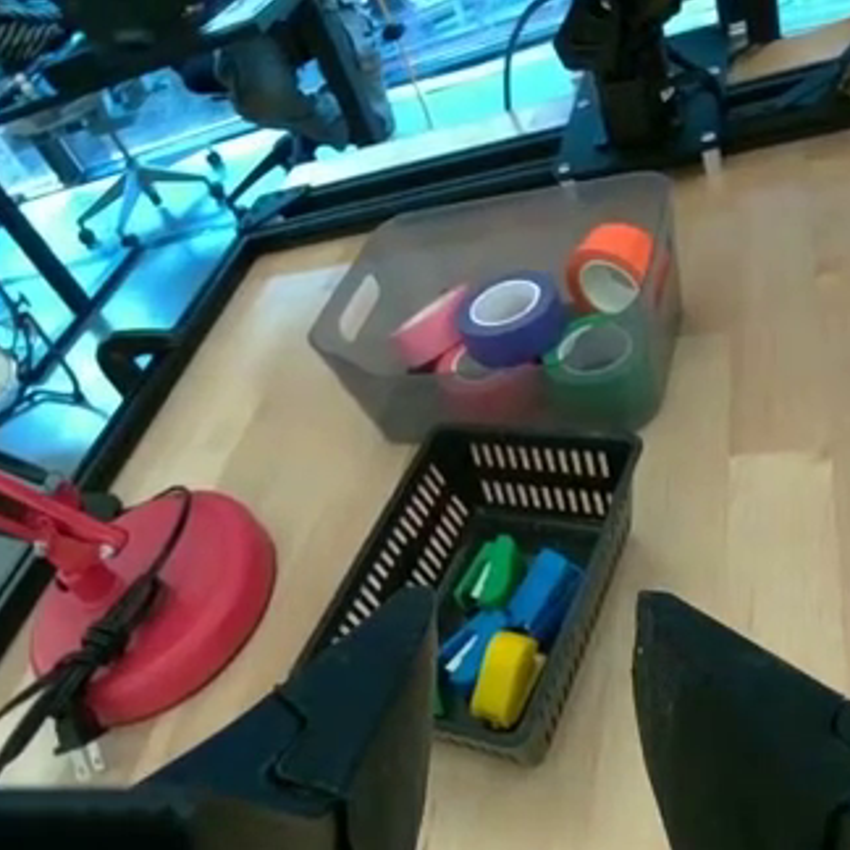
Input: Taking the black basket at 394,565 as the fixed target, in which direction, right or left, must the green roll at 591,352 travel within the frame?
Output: left
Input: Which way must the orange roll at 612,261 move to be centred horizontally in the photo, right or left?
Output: left
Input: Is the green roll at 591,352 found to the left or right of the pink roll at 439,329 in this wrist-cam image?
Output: right
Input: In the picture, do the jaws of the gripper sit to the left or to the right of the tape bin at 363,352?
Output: right
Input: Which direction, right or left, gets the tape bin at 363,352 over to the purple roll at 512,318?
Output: right
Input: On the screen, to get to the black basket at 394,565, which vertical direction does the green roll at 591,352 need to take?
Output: down
